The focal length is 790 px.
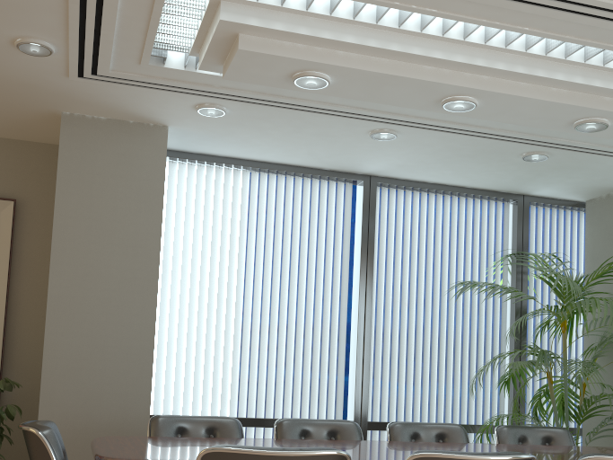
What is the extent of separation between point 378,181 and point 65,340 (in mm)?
3200

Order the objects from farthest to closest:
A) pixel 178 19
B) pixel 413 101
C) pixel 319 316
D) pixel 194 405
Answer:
pixel 319 316, pixel 194 405, pixel 413 101, pixel 178 19

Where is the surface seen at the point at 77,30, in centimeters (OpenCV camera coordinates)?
(-129, -111, 460)

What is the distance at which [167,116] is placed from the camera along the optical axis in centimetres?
604

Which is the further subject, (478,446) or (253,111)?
(253,111)

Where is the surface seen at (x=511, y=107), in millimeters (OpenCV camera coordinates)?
(1260, -749, 4956)

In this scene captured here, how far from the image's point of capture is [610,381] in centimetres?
725

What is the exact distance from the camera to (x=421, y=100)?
4.91m

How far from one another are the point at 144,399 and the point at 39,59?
249cm

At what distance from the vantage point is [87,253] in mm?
5925

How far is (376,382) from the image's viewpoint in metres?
7.20

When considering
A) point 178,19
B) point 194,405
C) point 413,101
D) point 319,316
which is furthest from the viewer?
point 319,316

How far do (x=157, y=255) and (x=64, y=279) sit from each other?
707mm

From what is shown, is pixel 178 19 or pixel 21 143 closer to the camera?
pixel 178 19

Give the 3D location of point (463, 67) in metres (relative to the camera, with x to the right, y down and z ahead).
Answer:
(0.90, -0.92, 4.61)

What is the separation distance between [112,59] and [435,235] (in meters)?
3.71

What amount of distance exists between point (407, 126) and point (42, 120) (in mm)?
2819

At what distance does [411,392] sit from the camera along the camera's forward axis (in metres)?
7.30

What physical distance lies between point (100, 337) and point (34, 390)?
1.13 meters

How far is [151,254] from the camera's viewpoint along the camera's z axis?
19.9 ft

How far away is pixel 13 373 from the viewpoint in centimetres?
650

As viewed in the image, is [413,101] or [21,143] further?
[21,143]

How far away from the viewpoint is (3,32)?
4713 mm
